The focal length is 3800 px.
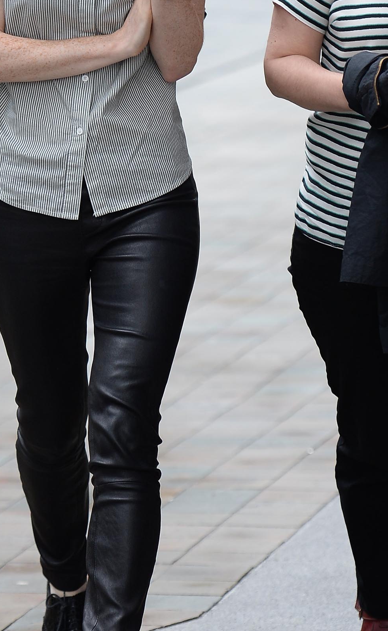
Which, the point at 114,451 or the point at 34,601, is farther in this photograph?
the point at 34,601

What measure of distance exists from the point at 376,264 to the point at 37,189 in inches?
26.8

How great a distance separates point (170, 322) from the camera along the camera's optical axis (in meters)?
6.93

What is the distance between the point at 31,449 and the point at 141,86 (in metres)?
0.85

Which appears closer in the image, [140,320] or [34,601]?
[140,320]

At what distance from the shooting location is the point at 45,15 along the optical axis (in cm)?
696

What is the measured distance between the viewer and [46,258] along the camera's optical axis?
6982 mm

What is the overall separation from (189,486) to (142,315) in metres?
3.21

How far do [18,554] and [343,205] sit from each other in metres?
2.43

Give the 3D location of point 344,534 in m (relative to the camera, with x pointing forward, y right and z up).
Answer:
(9.27, 0.37, -0.53)

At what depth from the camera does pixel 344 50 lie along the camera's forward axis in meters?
6.87

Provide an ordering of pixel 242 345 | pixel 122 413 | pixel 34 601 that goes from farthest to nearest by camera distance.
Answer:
pixel 242 345, pixel 34 601, pixel 122 413

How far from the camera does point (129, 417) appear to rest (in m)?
6.80

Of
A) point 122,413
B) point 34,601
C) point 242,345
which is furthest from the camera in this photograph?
point 242,345

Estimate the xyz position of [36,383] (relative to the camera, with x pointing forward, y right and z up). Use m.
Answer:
(7.23, -0.30, -0.13)

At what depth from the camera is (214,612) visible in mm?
8408

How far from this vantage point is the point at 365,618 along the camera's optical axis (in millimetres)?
7573

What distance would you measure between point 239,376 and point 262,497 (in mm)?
2170

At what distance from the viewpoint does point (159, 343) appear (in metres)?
6.88

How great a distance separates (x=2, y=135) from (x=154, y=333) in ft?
1.68

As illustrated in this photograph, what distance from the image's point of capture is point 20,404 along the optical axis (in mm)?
7364

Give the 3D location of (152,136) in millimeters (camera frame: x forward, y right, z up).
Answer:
(6981, -76, 329)
